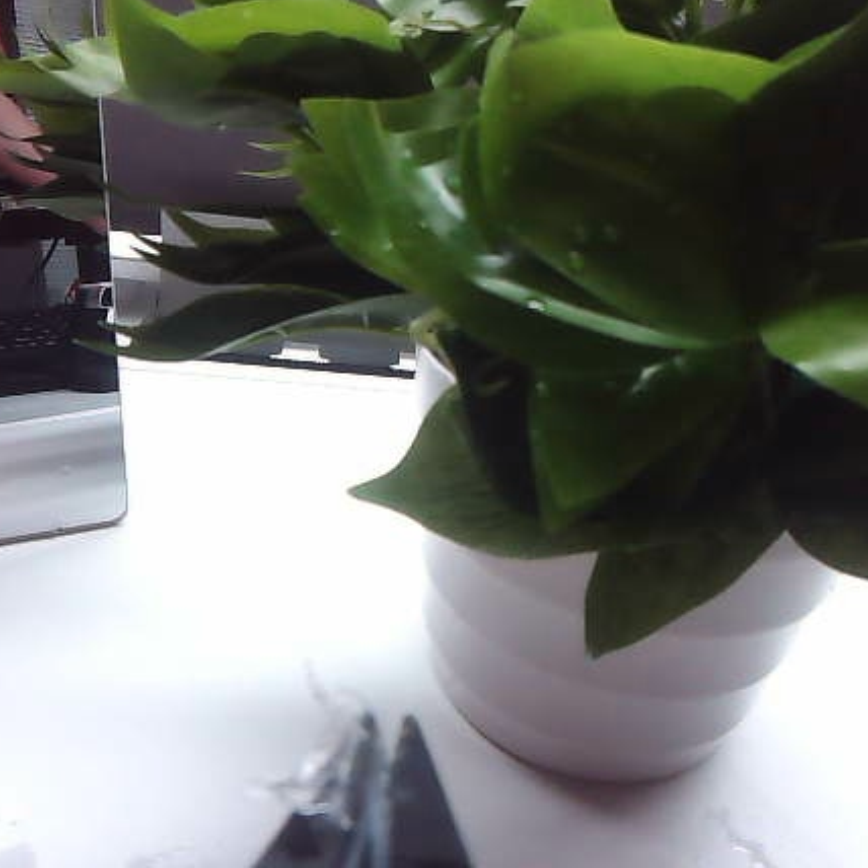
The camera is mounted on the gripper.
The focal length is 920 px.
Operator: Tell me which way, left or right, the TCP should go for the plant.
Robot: Right
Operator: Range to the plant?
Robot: ~15.1 centimetres
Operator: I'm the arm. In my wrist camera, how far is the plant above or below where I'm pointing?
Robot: 3.6 centimetres up
